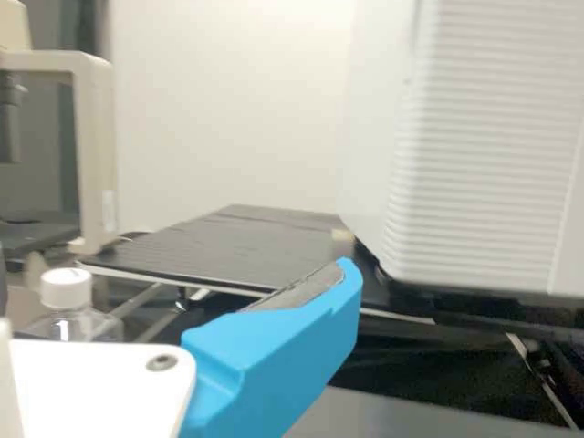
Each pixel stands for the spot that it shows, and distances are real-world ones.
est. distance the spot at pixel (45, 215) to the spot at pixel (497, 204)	563 millimetres
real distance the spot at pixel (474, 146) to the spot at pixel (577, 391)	408 millimetres
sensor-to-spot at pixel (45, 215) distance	575 millimetres
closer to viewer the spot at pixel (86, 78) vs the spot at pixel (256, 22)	the spot at pixel (86, 78)
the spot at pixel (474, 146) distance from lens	306 millimetres
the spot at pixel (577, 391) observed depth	515 millimetres
